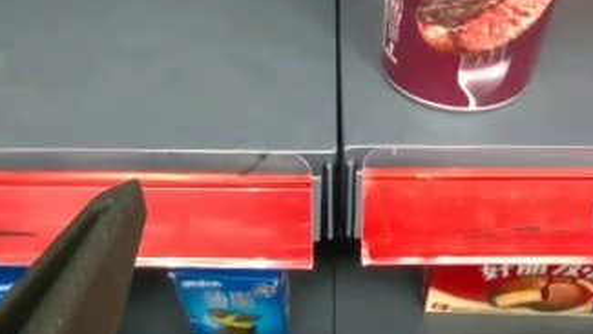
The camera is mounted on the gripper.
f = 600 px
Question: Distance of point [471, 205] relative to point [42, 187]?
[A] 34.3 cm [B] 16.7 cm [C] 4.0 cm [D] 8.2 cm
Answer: B

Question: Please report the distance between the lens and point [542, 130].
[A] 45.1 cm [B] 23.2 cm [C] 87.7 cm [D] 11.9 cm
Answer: B

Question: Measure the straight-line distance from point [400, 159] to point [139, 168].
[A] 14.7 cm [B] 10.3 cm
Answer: B

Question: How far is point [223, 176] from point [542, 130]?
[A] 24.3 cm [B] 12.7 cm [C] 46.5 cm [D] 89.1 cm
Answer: B

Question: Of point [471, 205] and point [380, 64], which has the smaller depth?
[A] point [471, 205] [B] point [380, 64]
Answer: A

